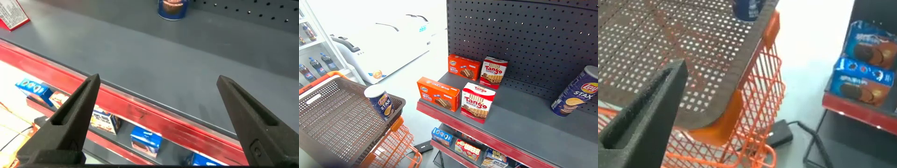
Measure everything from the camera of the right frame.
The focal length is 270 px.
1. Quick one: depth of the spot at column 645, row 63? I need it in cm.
Roughly 42.2 centimetres from the viewpoint.
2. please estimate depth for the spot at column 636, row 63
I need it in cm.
I'd say 42.2 centimetres.
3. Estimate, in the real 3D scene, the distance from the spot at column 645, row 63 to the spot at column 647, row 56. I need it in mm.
Estimated: 16 millimetres.
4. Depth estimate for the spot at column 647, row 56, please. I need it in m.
Somewhere near 0.432 metres.
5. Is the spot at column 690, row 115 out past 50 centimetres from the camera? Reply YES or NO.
NO.
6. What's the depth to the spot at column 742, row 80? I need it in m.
Depth: 0.312 metres.
